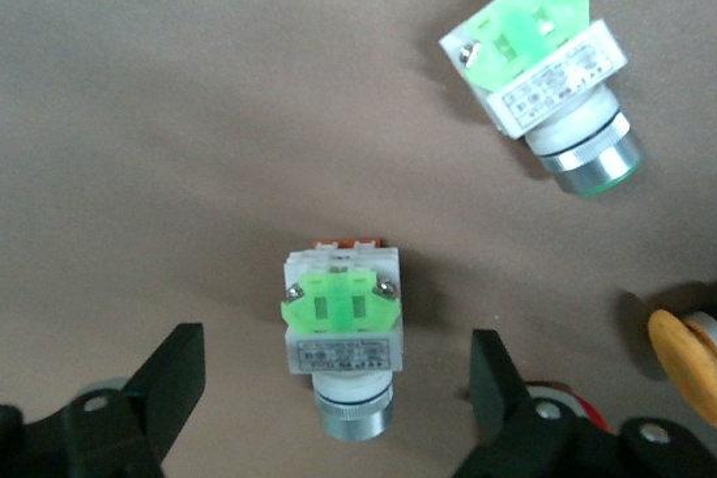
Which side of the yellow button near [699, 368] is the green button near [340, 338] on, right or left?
left

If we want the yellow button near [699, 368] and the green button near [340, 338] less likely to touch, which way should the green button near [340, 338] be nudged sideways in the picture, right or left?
left

